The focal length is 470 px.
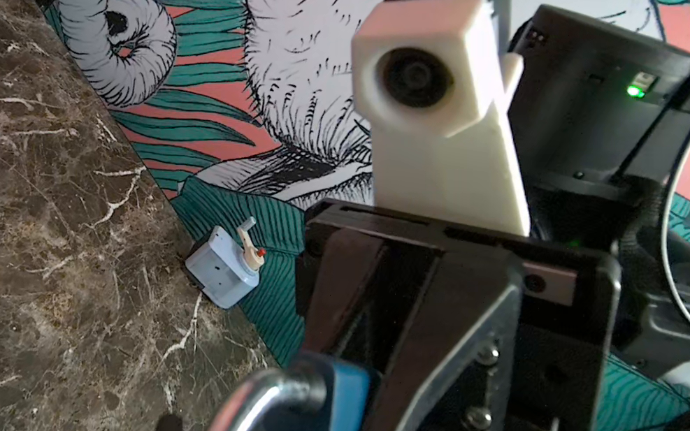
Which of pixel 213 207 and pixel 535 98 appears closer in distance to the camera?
pixel 535 98

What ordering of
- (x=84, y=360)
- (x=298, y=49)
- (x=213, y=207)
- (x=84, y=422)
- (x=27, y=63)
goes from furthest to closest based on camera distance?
(x=213, y=207) → (x=298, y=49) → (x=27, y=63) → (x=84, y=360) → (x=84, y=422)

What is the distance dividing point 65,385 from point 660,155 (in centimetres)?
40.3

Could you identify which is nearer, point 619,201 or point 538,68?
point 538,68

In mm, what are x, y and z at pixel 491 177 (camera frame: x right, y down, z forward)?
(43, -12, 169)

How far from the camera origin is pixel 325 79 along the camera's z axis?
66.8 cm

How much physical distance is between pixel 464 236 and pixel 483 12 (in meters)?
0.07

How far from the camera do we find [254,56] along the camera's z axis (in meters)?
0.66

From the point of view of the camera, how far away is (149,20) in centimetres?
65.2

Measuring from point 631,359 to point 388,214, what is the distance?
0.459 feet

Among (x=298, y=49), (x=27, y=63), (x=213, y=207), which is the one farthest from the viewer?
(x=213, y=207)

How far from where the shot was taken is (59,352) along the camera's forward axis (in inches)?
14.33

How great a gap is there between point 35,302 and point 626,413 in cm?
76.4

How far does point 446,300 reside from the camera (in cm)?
15.2

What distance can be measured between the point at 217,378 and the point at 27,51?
0.45m

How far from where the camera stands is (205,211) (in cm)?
73.1

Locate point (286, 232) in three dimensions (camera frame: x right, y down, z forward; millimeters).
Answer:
(-94, 23, 732)

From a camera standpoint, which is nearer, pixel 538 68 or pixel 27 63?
pixel 538 68

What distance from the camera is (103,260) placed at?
0.47 meters

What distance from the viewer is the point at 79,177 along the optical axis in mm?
489

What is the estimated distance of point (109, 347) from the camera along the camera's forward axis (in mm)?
419

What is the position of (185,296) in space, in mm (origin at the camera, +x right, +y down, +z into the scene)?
(-201, 97, 576)

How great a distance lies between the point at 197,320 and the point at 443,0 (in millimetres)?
518
